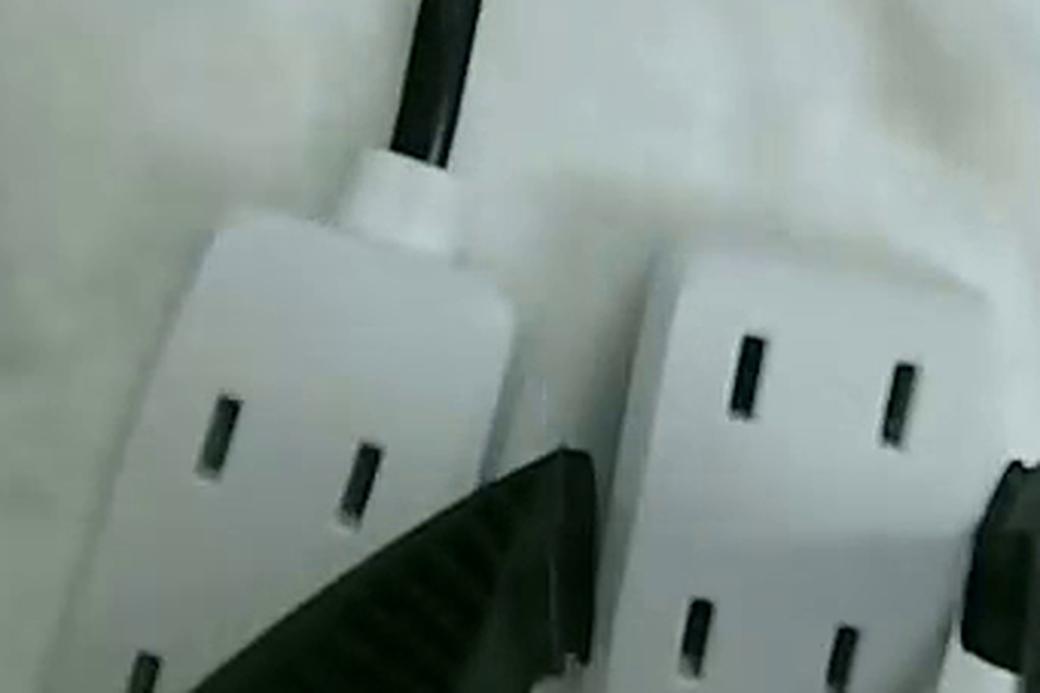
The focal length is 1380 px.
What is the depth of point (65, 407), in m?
0.129
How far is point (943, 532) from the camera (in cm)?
11.0
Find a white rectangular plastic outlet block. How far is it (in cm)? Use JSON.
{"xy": [809, 456], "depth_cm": 10.9}
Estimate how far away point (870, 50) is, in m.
0.120
